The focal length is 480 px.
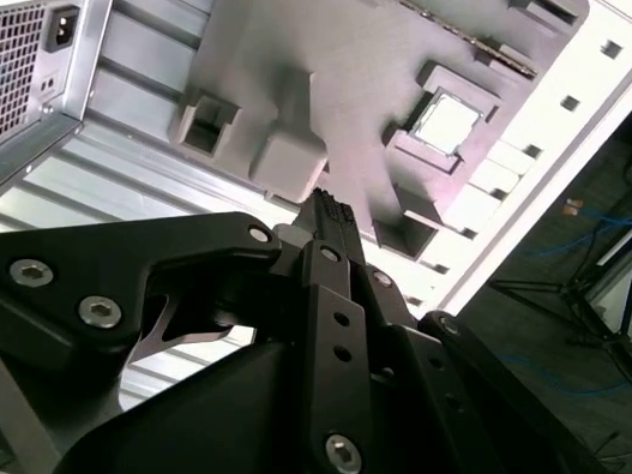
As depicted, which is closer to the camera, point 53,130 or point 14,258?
point 14,258

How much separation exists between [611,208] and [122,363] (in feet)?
5.033

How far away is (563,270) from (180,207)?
136.6 centimetres

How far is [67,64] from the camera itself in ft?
1.008

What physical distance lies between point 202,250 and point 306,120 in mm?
148

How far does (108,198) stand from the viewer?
377 millimetres

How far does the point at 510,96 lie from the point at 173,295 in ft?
1.014

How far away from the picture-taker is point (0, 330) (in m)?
0.068

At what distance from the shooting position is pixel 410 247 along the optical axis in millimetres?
369

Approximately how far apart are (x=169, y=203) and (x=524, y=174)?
28.2 cm

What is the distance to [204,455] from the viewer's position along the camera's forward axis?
6.1 centimetres

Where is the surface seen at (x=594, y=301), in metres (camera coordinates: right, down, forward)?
(0.782, 0.183, 1.363)

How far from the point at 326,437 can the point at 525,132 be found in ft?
1.141

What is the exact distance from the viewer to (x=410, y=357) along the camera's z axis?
94mm

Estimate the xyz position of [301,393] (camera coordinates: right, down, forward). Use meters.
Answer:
(-0.002, 0.024, 0.073)

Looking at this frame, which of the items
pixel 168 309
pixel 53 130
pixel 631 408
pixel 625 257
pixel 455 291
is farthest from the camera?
pixel 631 408

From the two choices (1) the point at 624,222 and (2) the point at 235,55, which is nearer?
(2) the point at 235,55

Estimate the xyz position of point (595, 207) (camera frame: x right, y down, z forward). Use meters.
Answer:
(0.773, -0.082, 1.349)

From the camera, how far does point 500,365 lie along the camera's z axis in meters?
0.117

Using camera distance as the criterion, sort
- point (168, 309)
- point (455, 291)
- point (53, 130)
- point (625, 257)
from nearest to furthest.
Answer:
1. point (168, 309)
2. point (53, 130)
3. point (455, 291)
4. point (625, 257)

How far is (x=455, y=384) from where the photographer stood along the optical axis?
90 mm

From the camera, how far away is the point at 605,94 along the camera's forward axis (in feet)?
1.142

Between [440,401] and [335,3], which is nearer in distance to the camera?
[440,401]
